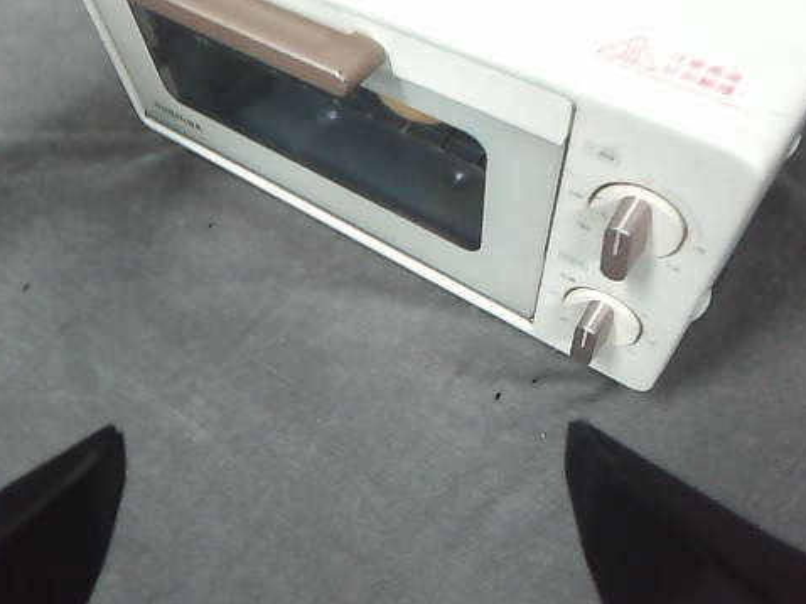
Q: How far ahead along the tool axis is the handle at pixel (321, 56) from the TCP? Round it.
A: Roughly 0.20 meters
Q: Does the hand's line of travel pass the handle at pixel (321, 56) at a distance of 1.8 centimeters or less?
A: Nope
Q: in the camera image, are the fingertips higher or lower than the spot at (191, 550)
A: Higher
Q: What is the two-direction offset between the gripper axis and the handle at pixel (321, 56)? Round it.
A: 0.01 meters to the left and 0.04 meters up
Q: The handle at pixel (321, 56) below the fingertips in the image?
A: Nope
